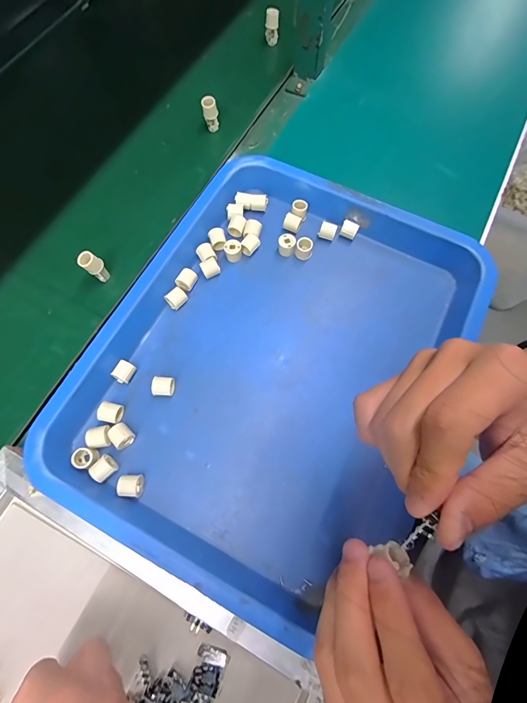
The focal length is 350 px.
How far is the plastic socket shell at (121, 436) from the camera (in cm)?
34.6
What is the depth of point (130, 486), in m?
0.324
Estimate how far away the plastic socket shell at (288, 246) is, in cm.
41.8
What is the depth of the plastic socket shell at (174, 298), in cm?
39.7
